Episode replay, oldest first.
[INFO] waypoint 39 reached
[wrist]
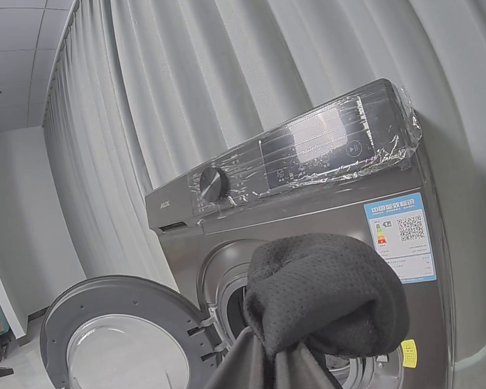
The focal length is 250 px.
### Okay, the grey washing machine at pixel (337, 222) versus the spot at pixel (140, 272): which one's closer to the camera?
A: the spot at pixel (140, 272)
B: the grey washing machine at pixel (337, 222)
B

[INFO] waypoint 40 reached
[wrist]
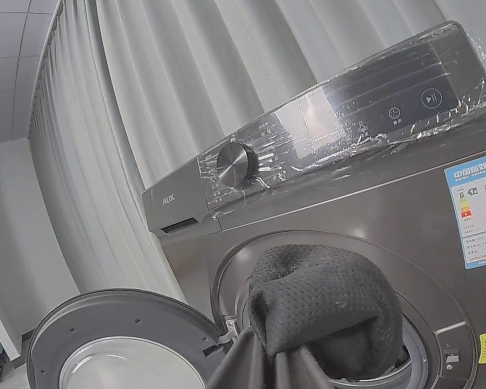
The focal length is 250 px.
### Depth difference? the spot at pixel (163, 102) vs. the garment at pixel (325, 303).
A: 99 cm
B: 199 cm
A

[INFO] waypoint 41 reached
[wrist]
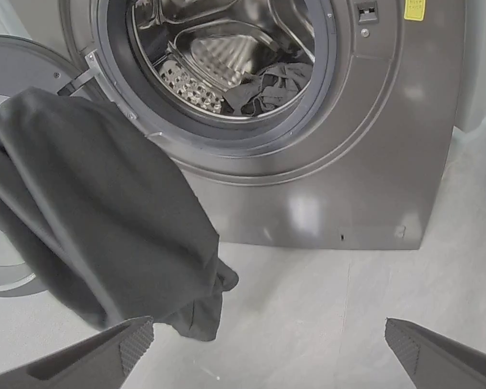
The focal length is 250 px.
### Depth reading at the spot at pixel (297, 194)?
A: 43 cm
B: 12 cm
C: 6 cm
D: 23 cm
A

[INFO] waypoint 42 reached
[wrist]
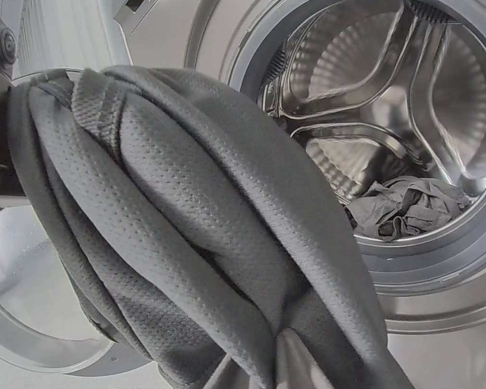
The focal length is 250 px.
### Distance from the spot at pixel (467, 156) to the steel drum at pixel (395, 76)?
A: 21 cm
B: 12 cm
A

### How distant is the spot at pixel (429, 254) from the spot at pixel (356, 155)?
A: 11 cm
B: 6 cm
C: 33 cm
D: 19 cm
C

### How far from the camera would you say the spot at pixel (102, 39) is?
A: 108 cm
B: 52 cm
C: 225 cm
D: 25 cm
A

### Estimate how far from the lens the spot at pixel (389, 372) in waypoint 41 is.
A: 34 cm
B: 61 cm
A

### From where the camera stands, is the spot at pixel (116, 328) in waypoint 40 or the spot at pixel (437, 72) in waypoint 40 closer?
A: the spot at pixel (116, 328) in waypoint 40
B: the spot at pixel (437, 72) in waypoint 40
B

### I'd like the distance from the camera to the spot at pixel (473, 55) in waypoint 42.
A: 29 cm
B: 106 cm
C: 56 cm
A

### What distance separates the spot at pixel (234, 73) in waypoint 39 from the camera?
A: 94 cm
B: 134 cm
A

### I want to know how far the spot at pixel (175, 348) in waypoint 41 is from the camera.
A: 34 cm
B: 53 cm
B

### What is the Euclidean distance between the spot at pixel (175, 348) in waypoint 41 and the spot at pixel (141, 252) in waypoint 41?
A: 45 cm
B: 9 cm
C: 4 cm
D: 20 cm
A

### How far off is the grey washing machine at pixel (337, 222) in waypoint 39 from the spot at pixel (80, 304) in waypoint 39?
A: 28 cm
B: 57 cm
B

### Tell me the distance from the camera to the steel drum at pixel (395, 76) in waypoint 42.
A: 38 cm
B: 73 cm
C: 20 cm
A

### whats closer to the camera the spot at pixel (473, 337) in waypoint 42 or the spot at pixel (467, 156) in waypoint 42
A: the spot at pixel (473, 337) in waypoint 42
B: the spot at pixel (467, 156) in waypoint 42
A

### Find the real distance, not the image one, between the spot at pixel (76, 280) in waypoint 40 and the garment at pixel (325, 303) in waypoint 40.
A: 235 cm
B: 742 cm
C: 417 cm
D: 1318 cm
C

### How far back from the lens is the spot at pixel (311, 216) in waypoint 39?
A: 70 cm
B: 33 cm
B

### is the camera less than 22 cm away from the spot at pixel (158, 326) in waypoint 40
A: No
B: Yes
A

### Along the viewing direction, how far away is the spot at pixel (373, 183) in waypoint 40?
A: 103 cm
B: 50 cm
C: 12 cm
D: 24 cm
D

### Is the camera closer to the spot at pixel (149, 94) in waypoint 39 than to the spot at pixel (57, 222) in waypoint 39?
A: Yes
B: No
A

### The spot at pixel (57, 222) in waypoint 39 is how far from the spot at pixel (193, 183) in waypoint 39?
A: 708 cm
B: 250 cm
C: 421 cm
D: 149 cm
C

